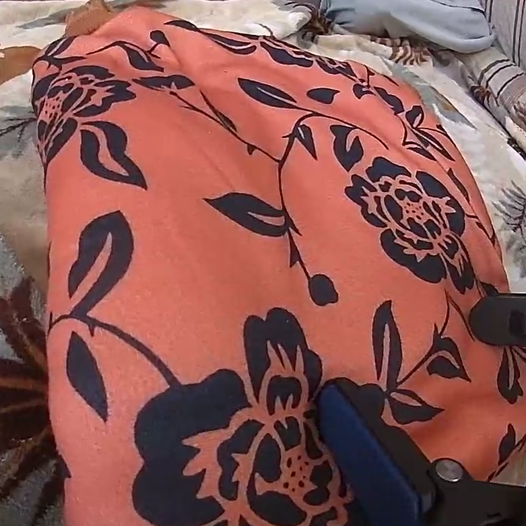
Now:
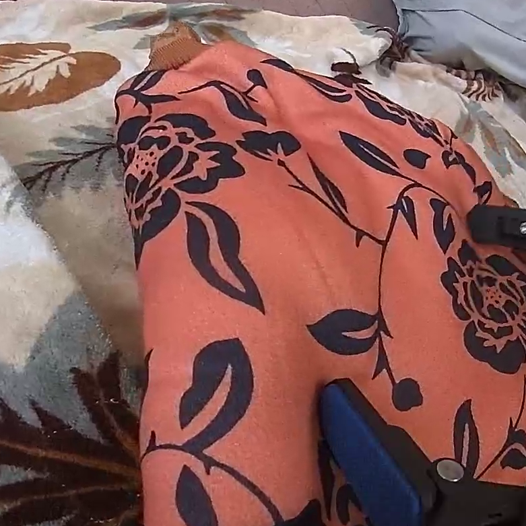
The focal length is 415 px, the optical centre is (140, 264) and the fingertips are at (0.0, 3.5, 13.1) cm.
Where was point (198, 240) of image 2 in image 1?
[89, 147]
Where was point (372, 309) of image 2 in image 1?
[275, 204]
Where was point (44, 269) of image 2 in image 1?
out of view
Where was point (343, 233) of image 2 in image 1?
[233, 143]
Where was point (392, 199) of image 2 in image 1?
[288, 129]
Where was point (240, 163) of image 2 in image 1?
[133, 91]
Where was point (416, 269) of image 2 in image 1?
[316, 182]
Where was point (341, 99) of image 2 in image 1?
[244, 51]
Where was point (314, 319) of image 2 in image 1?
[205, 197]
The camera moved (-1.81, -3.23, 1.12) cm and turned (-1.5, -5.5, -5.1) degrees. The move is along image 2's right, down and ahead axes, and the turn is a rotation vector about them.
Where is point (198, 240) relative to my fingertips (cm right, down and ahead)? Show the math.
In image 1: (89, 147)
Lens distortion: small
Without the rotation = (89, 147) rotated by (1.5, 5.5, 5.1) degrees = (140, 134)
Shift in y = 134 − 240 = -106 px
Pixels from centre = 134 − 264 = -130 px
Depth = (focal length × move down − pixels from centre × move ahead) ÷ shift = (415 × (-3.23) − (-130) × 1.12) ÷ (-106) = (-1340.45 − (-145.6)) ÷ (-106) = -1194.85 ÷ (-106) = 11.3 cm
Right of the camera = (x − centre x) × depth ÷ focal length = (198 − 140) × 11.3 ÷ 415 = 1.6 cm
Down from the camera = (y − centre y) × depth ÷ focal length = (240 − 264) × 11.3 ÷ 415 = -0.7 cm
Offset = (right, down, depth) − fingertips = (1.6, -0.7, 11.3) − (0.0, 3.5, 13.1) = (1.6, -4.2, -1.8) cm
Between the fingers? no
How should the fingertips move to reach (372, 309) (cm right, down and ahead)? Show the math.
In image 1: (275, 204)
Lens distortion: too large to triangulate
Estimated depth ≈ 11.5 cm
Right of the camera ≈ 7.3 cm
Down from the camera ≈ 1.4 cm
Offset = (right, down, depth) − fingertips = (7.3, 1.4, 11.5) − (0.0, 3.5, 13.1) = (7.3, -2.1, -1.6) cm
Between the fingers? no
